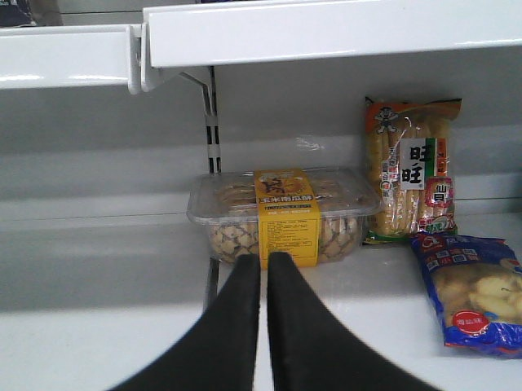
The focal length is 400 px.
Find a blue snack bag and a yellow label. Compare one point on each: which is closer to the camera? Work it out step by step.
Blue snack bag: pixel (476, 293), depth ≈ 39.9 cm
Yellow label: pixel (285, 217), depth ≈ 46.0 cm
Comparison: 39.9 < 46.0
Answer: blue snack bag
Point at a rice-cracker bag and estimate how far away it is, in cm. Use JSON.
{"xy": [411, 167], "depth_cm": 53.5}
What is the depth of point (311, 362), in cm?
6.6
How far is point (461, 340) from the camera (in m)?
0.35
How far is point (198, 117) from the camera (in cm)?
57.1
